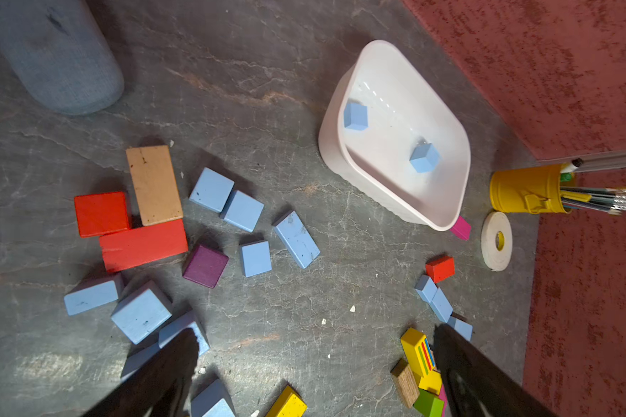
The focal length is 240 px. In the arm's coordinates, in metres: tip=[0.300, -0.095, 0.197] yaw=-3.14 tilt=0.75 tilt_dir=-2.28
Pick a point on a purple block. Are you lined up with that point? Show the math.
Purple block: at (205, 265)
Where the gripper would land if it went straight down: (224, 265)
Error right in the picture ≈ -0.021 m
Error up in the picture ≈ 0.006 m
Picture right, in the arm's axes = (cos(yaw), sin(yaw)) = (cos(-3.14), sin(-3.14)) = (-1.000, -0.002)
Picture up, in the arm's axes = (-sin(yaw), cos(yaw)) = (0.002, -1.000)
Move = error right * picture right + error up * picture up = -0.021 * (-1.000, -0.002) + 0.006 * (0.002, -1.000) = (0.021, -0.006) m
New position = tip + move = (0.300, -0.095) + (0.021, -0.006) = (0.321, -0.101) m
Length of the move = sqrt(0.021^2 + (-0.006)^2) = 0.022 m
Lined up (within 0.02 m)? 0.022 >= 0.02, so no
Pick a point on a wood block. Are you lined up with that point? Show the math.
Wood block: at (153, 184)
Where the gripper would land if it went straight down: (224, 265)
Error right in the picture ≈ -0.063 m
Error up in the picture ≈ 0.071 m
Picture right, in the arm's axes = (cos(yaw), sin(yaw)) = (cos(-3.14), sin(-3.14)) = (-1.000, -0.002)
Picture up, in the arm's axes = (-sin(yaw), cos(yaw)) = (0.002, -1.000)
Move = error right * picture right + error up * picture up = -0.063 * (-1.000, -0.002) + 0.071 * (0.002, -1.000) = (0.063, -0.071) m
New position = tip + move = (0.300, -0.095) + (0.063, -0.071) = (0.363, -0.166) m
Length of the move = sqrt(0.063^2 + (-0.071)^2) = 0.095 m
Lined up (within 0.02 m)? 0.095 >= 0.02, so no
